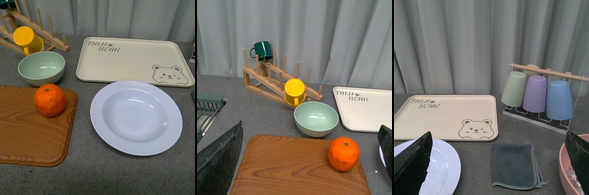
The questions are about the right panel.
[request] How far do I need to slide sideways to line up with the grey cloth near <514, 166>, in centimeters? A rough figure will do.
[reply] Something like 7 cm right.
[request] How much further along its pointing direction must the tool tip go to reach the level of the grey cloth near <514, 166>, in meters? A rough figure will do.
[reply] 0.19 m in the pointing direction.
